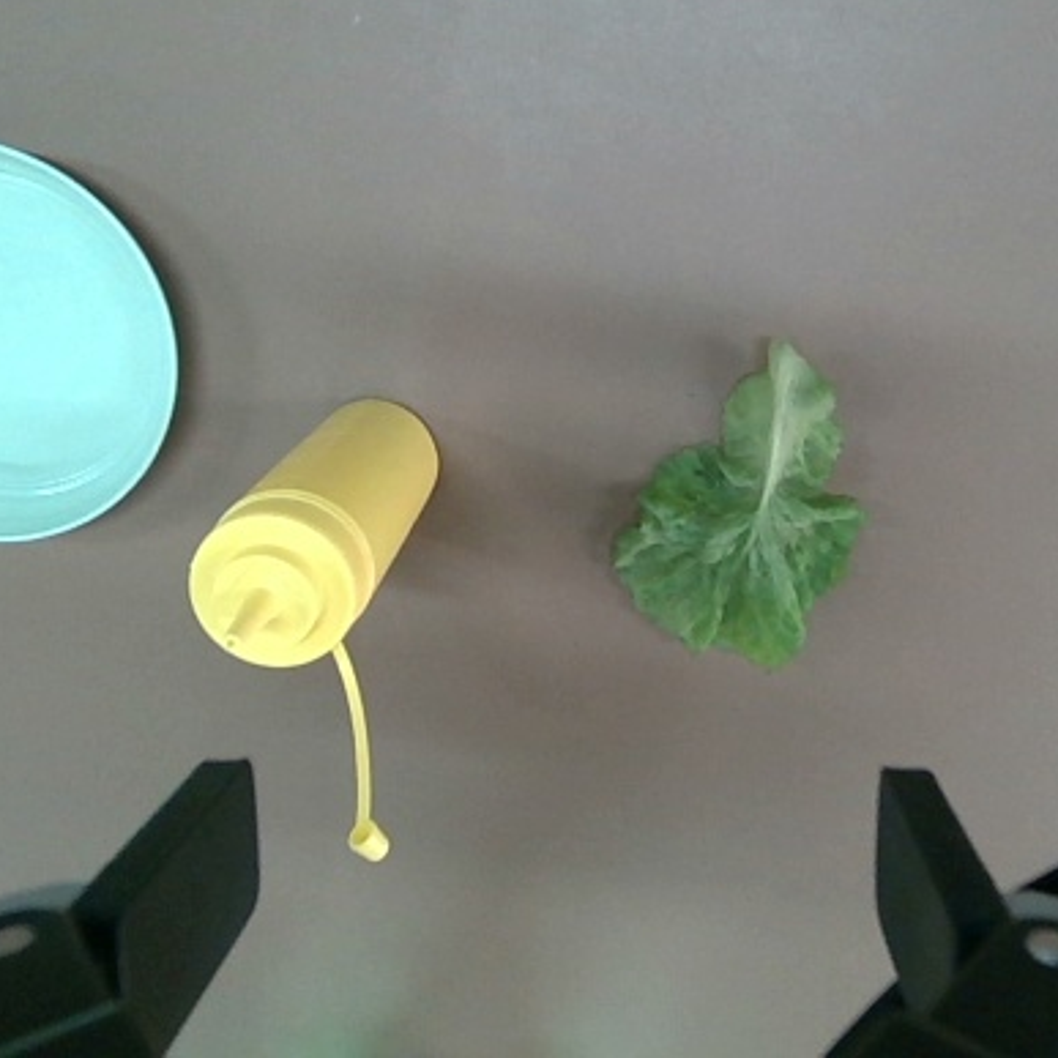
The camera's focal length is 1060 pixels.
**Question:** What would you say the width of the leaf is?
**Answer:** I'd say 10.8 cm.

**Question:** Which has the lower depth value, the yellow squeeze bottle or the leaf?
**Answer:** The closer one is the yellow squeeze bottle.

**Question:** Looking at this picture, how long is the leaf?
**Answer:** Maybe 15.6 cm.

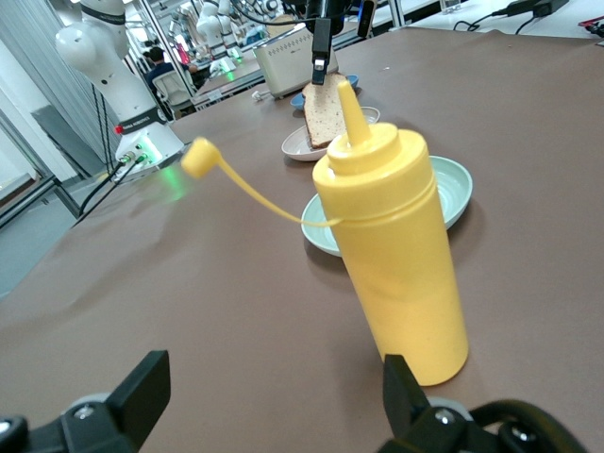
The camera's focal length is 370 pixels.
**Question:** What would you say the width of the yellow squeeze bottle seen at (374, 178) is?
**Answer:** I'd say 5.6 cm.

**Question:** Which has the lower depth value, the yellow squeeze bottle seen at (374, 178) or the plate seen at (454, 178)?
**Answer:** The closer one is the yellow squeeze bottle.

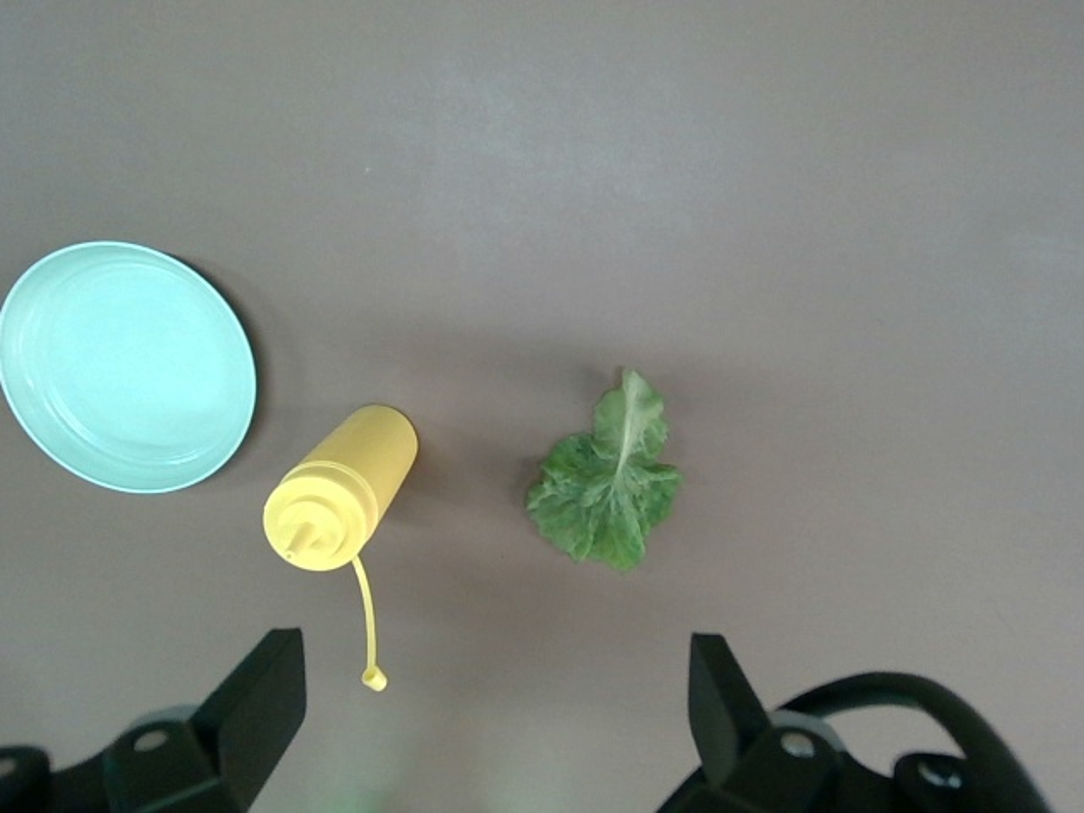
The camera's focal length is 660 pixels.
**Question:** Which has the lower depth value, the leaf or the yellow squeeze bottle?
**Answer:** The closer one is the yellow squeeze bottle.

